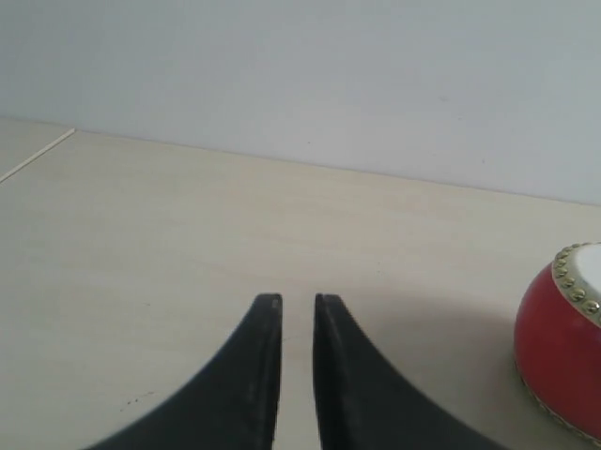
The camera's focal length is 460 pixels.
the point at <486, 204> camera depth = 65.0 centimeters.
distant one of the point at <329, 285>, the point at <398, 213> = The point at <398, 213>.
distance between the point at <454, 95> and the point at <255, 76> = 27.4 centimeters.
